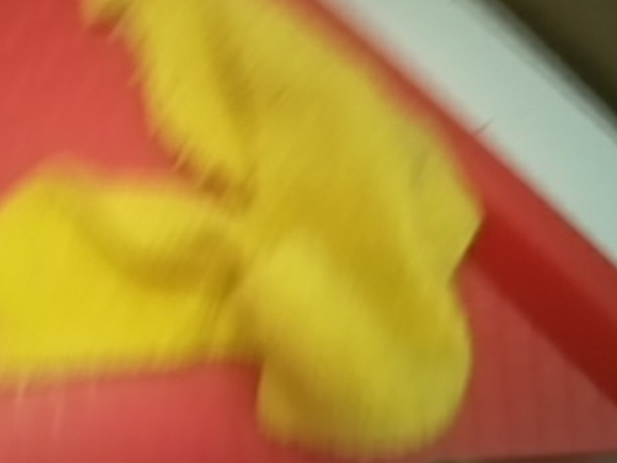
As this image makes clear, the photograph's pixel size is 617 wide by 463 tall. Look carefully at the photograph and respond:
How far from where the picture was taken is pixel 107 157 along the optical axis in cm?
15.0

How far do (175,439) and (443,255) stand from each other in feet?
0.232

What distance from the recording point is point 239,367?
147 mm

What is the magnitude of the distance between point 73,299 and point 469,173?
3.68 inches

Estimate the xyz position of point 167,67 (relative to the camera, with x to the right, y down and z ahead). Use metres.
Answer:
(-0.032, -0.038, 0.155)

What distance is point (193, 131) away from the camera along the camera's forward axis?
152 millimetres

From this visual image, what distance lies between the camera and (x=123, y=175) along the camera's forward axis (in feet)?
0.492

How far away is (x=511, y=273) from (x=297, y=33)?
0.074 meters

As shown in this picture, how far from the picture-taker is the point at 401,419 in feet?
0.379

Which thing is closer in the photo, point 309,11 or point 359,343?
point 359,343

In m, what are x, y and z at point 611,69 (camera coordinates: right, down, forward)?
(0.076, -0.041, 0.188)

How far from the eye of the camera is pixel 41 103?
0.148 m

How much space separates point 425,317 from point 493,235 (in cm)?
4.7

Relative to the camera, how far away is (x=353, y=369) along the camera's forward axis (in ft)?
0.389

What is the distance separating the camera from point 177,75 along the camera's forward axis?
15.5 centimetres

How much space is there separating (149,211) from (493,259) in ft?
0.270

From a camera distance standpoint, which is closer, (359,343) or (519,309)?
(359,343)

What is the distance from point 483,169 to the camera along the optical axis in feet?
0.536

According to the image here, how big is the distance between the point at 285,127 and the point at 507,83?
0.072 m

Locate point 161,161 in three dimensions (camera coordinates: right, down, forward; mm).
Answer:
(-33, -17, 153)
